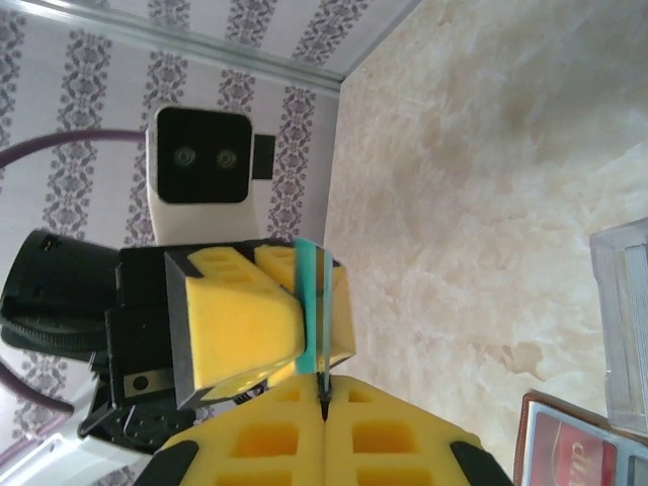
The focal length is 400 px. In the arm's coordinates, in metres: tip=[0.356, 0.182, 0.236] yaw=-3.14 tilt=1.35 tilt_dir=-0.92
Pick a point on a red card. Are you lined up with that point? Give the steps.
Red card: pixel (570, 456)
Where the gripper would land if lowered vertically: right of the picture
Gap right in the picture ≈ -0.126 m
Gap up in the picture ≈ -0.023 m
Picture right, in the arm's axes = (cos(yaw), sin(yaw)) = (cos(-3.14), sin(-3.14)) = (-1.000, -0.002)
Picture up, in the arm's axes = (-sin(yaw), cos(yaw)) = (0.002, -1.000)
Move = gap right × picture right + gap up × picture up = -0.126 × (-1.000, -0.002) + (-0.023) × (0.002, -1.000) = (0.126, 0.023) m
New position = tip + move = (0.356, 0.182) + (0.126, 0.023) = (0.482, 0.205) m
Distance to move = √(0.126² + 0.023²) = 0.128 m
Lined up (within 0.02 m)? 0.128 ≥ 0.02, so no
